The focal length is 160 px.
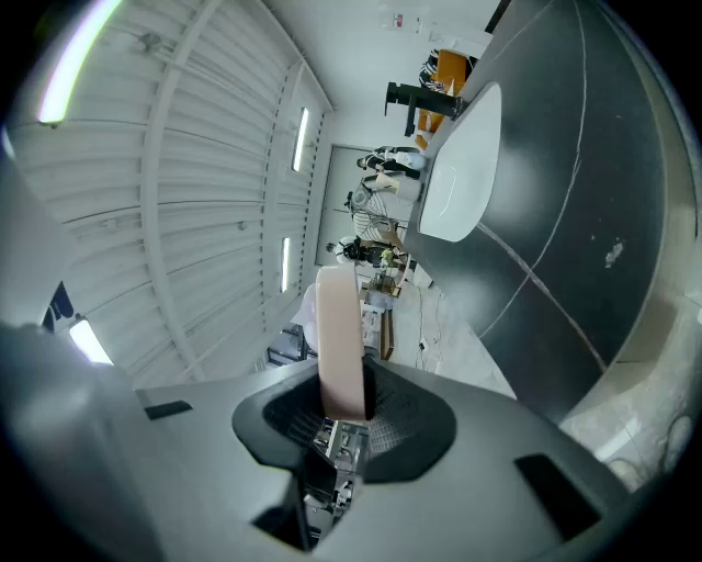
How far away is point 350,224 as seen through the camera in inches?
171.25

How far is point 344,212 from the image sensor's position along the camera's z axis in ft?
13.90

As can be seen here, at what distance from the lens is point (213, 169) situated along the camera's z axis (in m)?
1.45

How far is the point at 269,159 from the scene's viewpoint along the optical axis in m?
2.23
